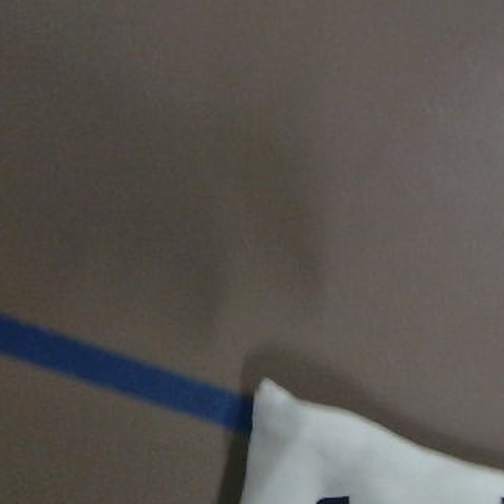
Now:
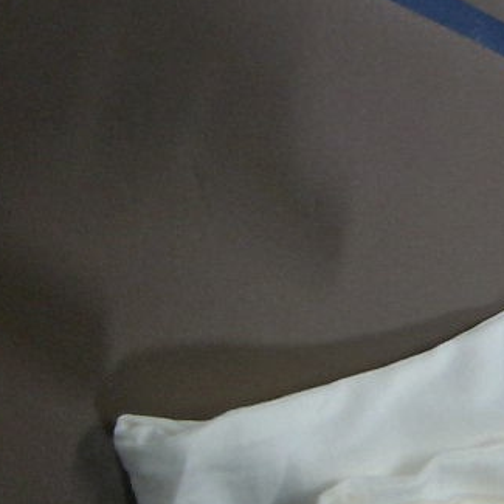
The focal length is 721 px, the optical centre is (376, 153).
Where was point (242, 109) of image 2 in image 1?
[39, 481]
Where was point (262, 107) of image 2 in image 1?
[59, 478]
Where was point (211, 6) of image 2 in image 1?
[16, 389]
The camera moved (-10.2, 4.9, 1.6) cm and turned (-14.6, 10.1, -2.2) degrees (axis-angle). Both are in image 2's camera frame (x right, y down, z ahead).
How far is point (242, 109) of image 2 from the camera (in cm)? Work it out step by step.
Match in image 1: (39, 481)
Lens distortion: small
Without the rotation = (39, 481) rotated by (14.6, -10.1, 2.2) degrees = (-106, 284)
Shift in x = -106 − 242 = -348 px
Pixels from centre = -106 − 376 = -482 px
Depth = (focal length × move right − pixels from centre × move ahead) ÷ shift = (721 × (-10.2) − (-482) × 1.6) ÷ (-348) = (-7354.2 − (-771.2)) ÷ (-348) = -6583 ÷ (-348) = 18.9 cm
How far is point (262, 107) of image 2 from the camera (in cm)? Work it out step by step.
Match in image 1: (59, 478)
Lens distortion: small
Without the rotation = (59, 478) rotated by (14.6, -10.1, 2.2) degrees = (-84, 281)
Shift in x = -84 − 262 = -346 px
Pixels from centre = -84 − 376 = -460 px
Depth = (focal length × move right − pixels from centre × move ahead) ÷ shift = (721 × (-10.2) − (-460) × 1.6) ÷ (-346) = (-7354.2 − (-736)) ÷ (-346) = -6618.2 ÷ (-346) = 19.1 cm
